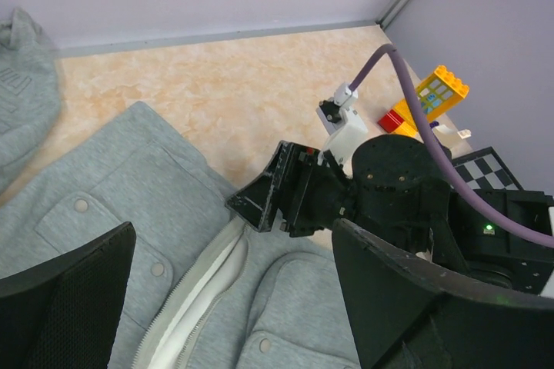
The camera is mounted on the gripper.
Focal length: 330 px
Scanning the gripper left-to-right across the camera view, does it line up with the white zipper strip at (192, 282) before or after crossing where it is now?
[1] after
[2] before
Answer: [2]
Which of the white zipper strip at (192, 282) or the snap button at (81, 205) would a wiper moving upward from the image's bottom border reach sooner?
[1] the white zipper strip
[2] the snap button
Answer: [1]
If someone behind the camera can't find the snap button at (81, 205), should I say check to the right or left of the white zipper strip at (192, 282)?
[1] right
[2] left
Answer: [2]
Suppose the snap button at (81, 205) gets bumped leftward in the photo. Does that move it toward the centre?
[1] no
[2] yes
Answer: [1]
